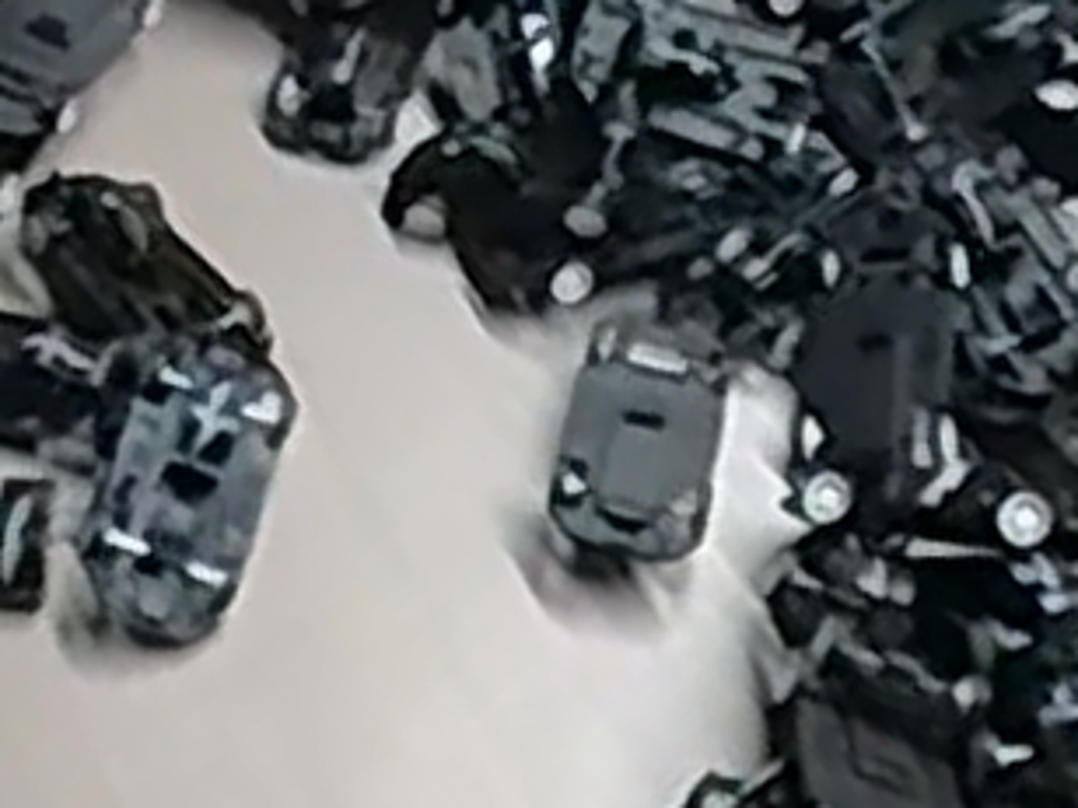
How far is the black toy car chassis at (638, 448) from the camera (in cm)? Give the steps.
Edge pixels: (658, 329), (616, 572)
True size ≈ 4.9 cm
Apparent size = sqrt((658 - 616)^2 + (572 - 329)^2) = 247 px
Focal length ≈ 2410 px
Distance from the camera = focal length * true size / apparent size = 2410 * 4.9 / 247 = 47.8 cm
